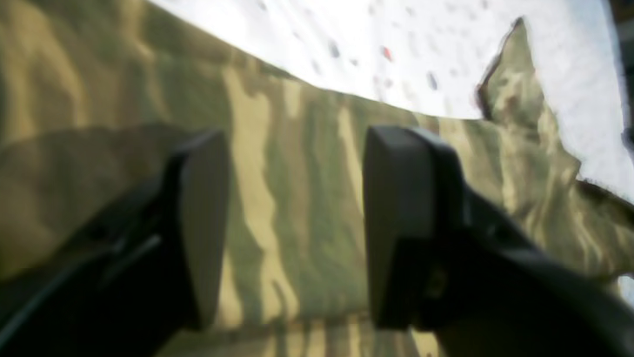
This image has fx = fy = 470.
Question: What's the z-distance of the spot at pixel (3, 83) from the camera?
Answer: 12.4 centimetres

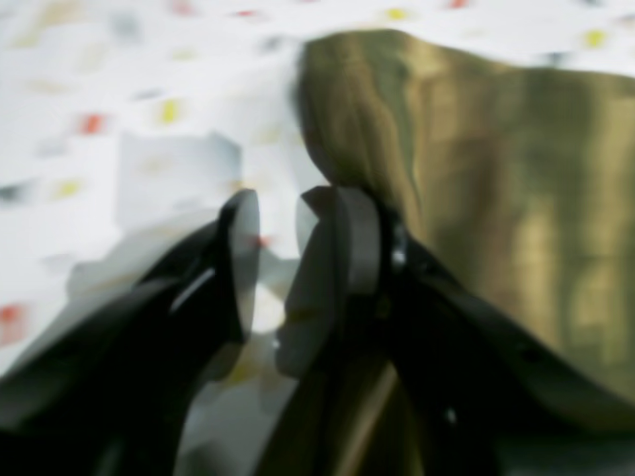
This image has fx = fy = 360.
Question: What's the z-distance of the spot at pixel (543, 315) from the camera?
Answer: 10.9 centimetres

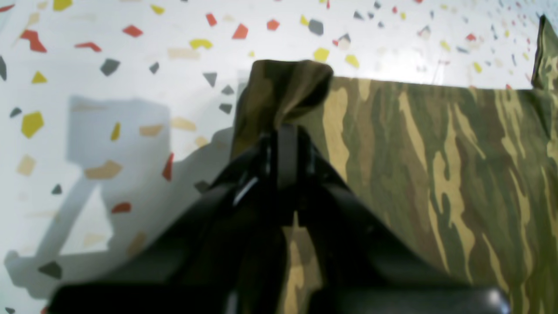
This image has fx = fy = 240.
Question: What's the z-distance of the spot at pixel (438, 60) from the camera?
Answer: 20.6 centimetres

